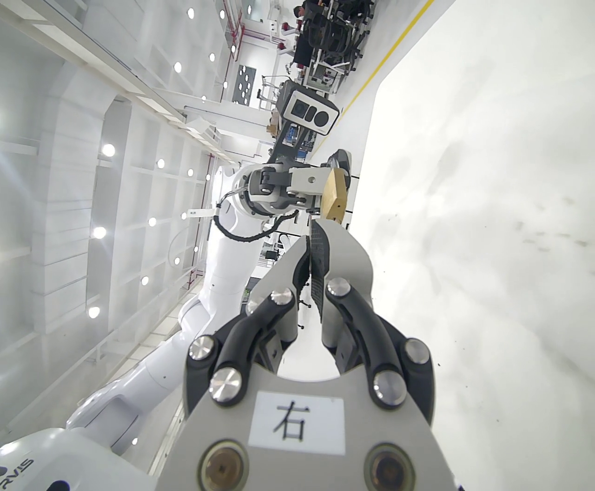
[request] Now find how far the point at (128, 115) is from the point at (298, 46). Report lengths in feet.
[reply] 10 ft
[request] Tell me the distance between the camera and the point at (193, 246). Report lengths in feet.
[reply] 21 ft
[request] Please give distance of the point at (193, 246) from the point at (522, 329). Report lengths in feet.
[reply] 23 ft
[request] how about the point at (522, 329), is it farther than 0.9 ft from the camera
[reply] nope
